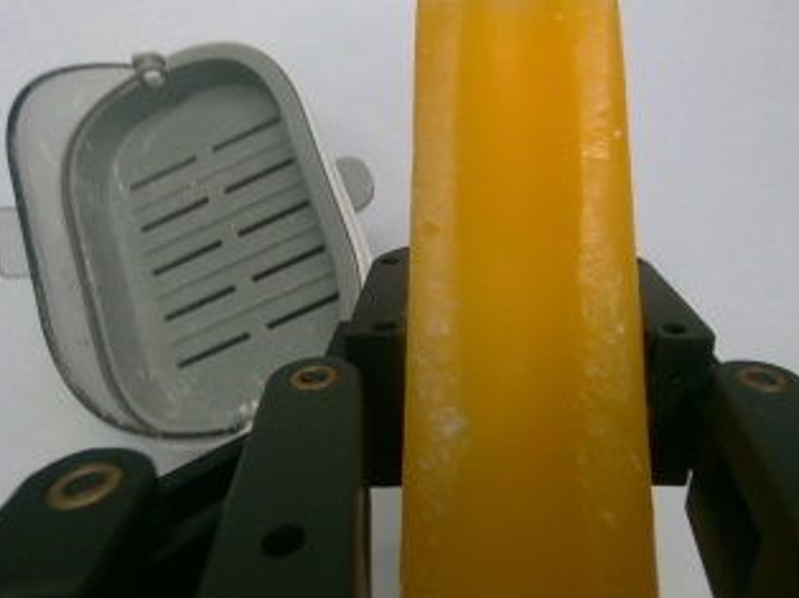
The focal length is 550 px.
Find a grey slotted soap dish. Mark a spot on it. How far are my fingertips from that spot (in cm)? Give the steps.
Where the fingertips would meet: at (495, 281), depth ≈ 10.8 cm
Grey slotted soap dish: at (192, 240), depth ≈ 17.8 cm
Forward = object depth - fingertip depth = 17.8 - 10.8 = 7.0 cm
Right of the fingertips ≈ -9.5 cm
Down from the fingertips ≈ -1.7 cm
Total distance = √(forward² + right² + down²) = √(7.0² + (-9.5)² + (-1.7)²) = 11.9 cm
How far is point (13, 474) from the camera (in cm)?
18.2
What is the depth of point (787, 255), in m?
0.24
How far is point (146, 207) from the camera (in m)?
0.18
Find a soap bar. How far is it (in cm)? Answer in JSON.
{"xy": [522, 255], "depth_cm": 7.5}
